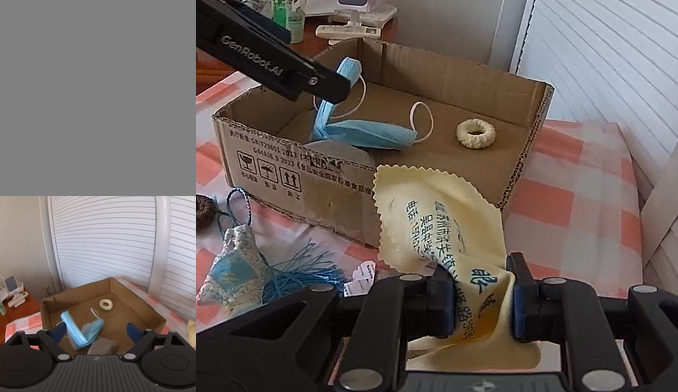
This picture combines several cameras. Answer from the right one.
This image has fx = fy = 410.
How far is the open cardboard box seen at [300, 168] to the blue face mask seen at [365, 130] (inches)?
3.6
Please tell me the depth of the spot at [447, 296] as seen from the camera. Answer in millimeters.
102
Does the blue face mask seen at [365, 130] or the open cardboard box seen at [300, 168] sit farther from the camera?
blue face mask
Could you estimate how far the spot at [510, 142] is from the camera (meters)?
0.455
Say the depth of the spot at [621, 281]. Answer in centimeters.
32.4
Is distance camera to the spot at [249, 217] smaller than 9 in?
No
